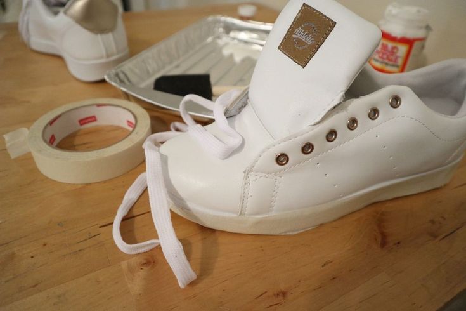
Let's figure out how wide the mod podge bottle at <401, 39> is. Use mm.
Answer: 59 millimetres
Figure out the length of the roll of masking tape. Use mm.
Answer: 125 millimetres
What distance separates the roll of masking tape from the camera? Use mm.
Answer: 409 millimetres
